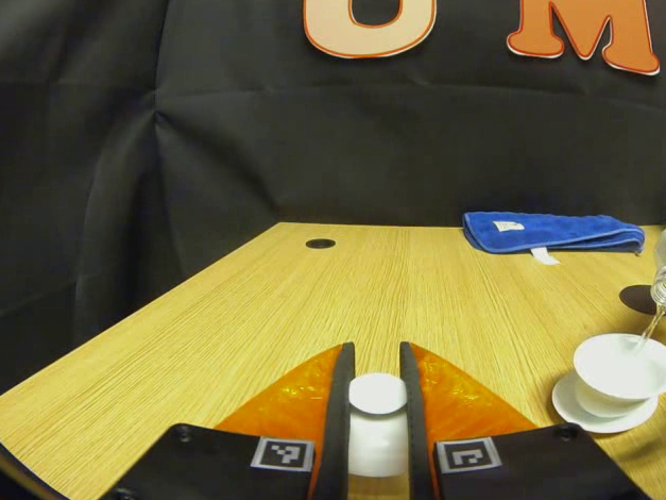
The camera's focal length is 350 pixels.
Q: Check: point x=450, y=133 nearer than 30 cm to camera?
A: no
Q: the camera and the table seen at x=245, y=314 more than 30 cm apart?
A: yes
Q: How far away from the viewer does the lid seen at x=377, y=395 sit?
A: 11.2 cm
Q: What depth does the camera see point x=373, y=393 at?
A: 11.3 cm
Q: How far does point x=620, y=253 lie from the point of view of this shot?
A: 45.1 cm
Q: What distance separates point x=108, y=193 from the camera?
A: 53.2 cm
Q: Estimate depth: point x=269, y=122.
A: 62.2 cm
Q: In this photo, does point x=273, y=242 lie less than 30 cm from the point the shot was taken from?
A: no
